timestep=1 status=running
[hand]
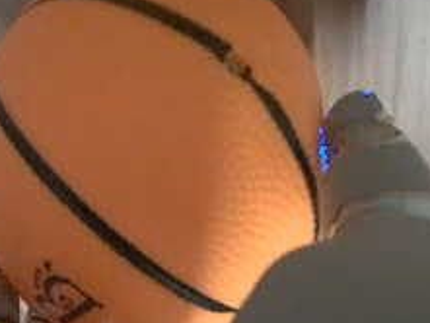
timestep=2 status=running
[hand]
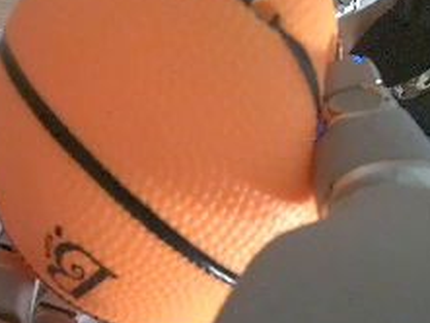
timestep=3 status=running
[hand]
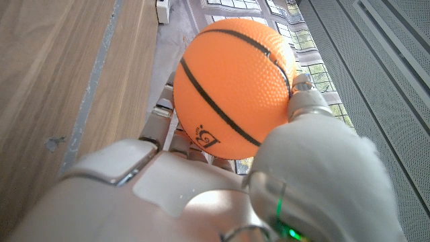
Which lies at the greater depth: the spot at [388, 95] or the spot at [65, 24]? the spot at [388, 95]
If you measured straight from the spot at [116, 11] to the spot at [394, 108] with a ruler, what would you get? 64.6 inches
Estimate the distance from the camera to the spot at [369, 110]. 46.6 inches
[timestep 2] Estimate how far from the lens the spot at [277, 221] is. 3.8 inches
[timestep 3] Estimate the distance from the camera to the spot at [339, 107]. 27.0 inches
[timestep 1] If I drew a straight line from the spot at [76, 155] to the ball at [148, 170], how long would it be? 0.7 inches
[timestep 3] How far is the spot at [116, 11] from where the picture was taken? 12.4 inches
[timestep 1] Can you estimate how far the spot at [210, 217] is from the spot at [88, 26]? 2.0 inches
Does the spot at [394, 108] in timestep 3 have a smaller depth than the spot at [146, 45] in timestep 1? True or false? false
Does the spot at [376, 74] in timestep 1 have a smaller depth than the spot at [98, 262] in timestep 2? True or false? false
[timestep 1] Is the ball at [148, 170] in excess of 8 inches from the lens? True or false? false
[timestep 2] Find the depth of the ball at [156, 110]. 3.6 inches
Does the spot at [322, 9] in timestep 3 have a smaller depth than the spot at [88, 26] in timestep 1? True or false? false
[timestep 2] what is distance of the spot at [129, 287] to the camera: 3.9 inches
